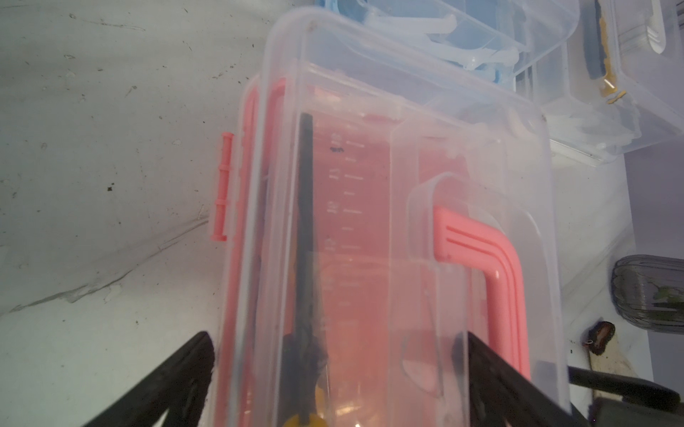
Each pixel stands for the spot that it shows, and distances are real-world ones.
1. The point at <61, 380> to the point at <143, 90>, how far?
That's roughly 6.8 inches.
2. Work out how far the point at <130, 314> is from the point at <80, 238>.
Best guess: 2.1 inches.
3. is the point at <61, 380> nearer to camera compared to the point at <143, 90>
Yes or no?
Yes
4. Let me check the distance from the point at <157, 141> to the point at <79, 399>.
I get 6.0 inches.
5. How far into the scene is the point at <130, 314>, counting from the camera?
Looks like 5.9 inches.
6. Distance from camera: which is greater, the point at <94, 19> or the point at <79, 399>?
The more distant is the point at <94, 19>.
